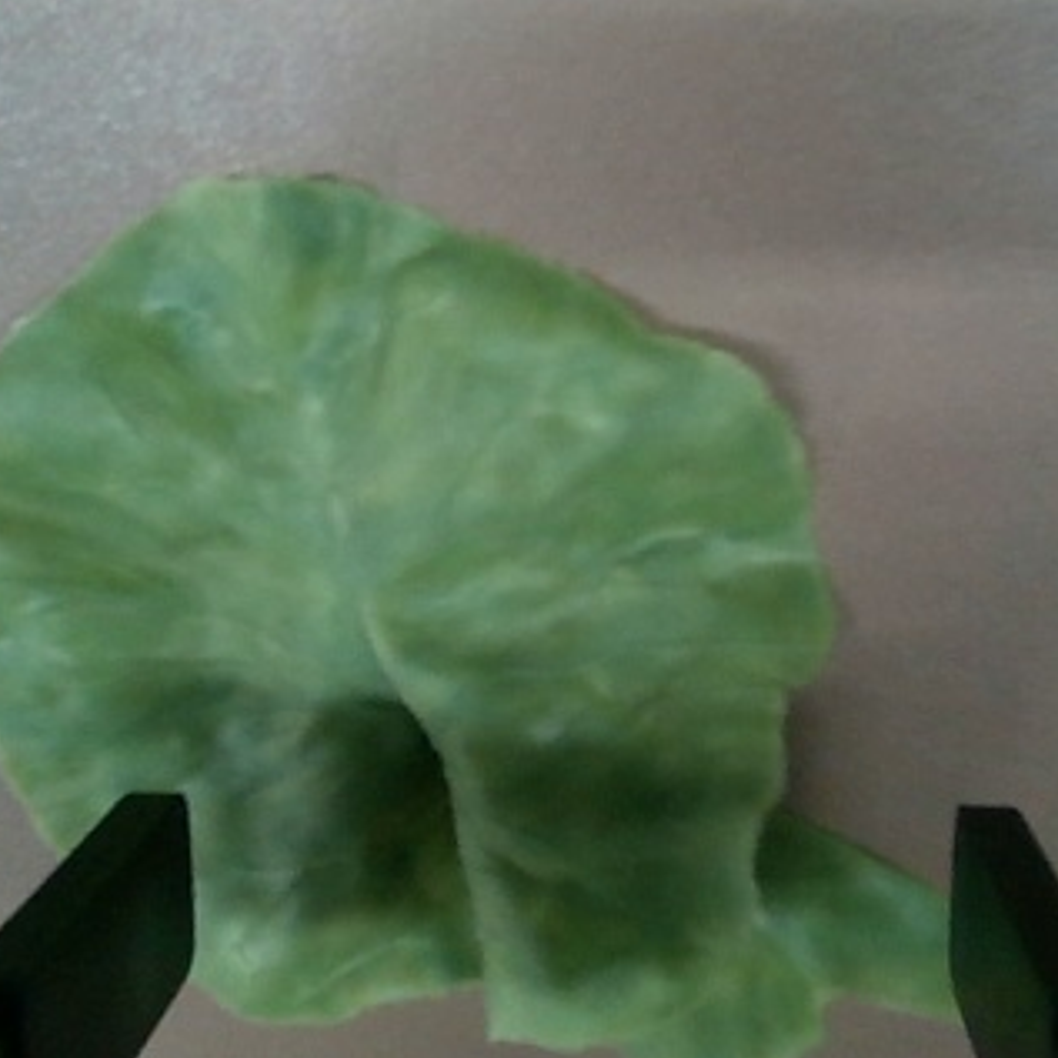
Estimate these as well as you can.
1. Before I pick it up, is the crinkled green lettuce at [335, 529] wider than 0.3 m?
no
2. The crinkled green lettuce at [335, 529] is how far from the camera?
0.149 m
